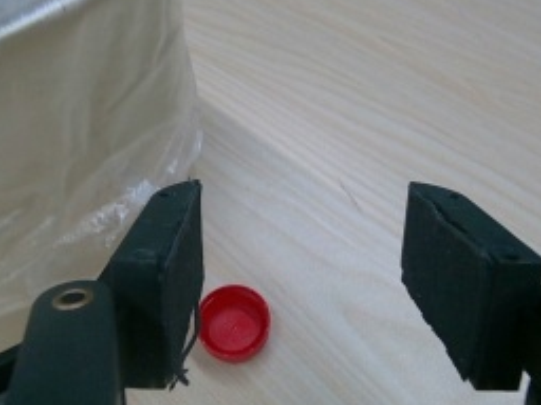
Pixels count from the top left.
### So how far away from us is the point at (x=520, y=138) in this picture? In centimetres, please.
28.1 centimetres

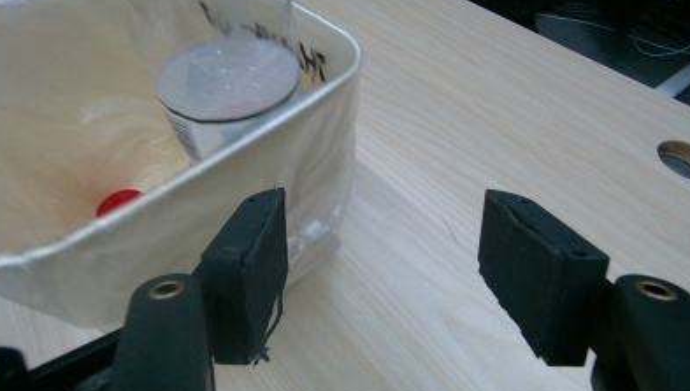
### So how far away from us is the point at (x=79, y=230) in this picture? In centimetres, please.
10.4 centimetres

